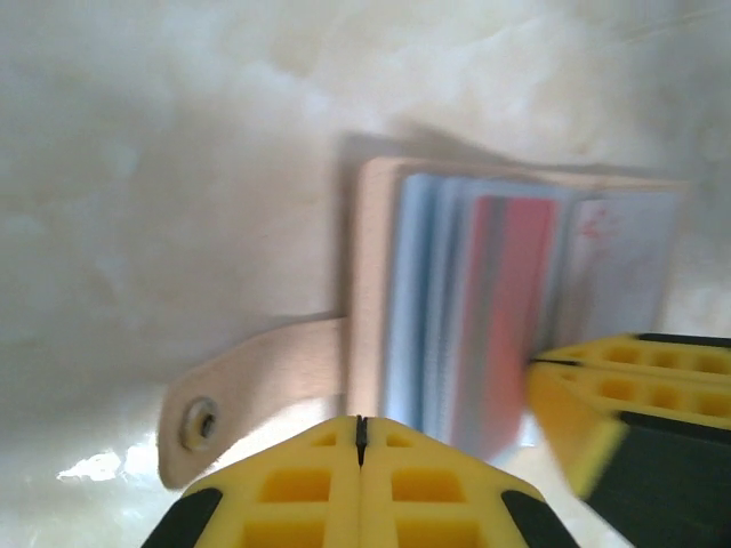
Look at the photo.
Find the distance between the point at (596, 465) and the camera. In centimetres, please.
12.9 cm
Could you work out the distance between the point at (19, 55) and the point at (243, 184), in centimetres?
4.5 cm
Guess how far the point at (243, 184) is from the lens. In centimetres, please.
10.2 cm
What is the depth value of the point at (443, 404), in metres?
0.133 m
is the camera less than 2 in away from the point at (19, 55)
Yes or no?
no
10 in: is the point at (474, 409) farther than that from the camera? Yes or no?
no
